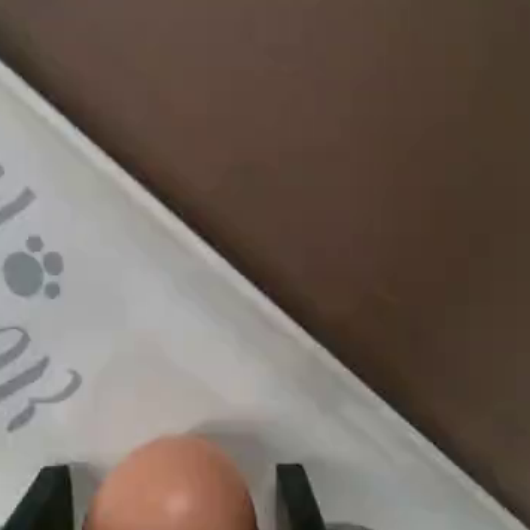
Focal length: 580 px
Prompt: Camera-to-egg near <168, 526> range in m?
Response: 0.125

